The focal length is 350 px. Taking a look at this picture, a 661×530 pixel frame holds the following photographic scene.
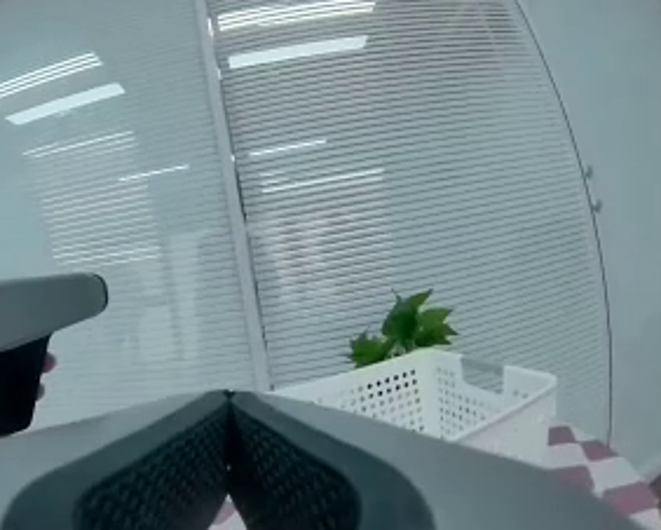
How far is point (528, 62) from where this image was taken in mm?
1026

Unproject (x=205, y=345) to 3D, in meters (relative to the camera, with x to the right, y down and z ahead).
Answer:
(-0.322, 0.220, 0.886)

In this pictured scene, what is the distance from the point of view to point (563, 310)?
1.025m

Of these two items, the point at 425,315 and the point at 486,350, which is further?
the point at 486,350

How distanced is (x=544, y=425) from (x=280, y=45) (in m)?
1.049

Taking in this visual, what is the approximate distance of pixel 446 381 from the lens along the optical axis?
54.9cm

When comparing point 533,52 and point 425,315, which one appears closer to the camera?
point 425,315

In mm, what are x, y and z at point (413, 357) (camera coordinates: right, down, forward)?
(135, 147, 575)

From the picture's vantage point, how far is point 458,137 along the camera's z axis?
98.3cm

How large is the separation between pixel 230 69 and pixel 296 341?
786 millimetres

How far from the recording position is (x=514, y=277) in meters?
1.001

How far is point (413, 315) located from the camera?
78.9 cm

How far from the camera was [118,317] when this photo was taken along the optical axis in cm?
84.9

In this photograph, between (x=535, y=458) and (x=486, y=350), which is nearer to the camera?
(x=535, y=458)

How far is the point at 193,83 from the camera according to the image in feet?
2.881

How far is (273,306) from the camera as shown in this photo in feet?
2.987

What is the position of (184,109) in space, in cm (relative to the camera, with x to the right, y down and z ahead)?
(-40.0, -44.1, 87.5)

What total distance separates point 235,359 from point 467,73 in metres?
1.066

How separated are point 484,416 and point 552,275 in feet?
2.348

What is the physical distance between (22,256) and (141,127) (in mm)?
542

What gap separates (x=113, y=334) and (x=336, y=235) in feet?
2.186
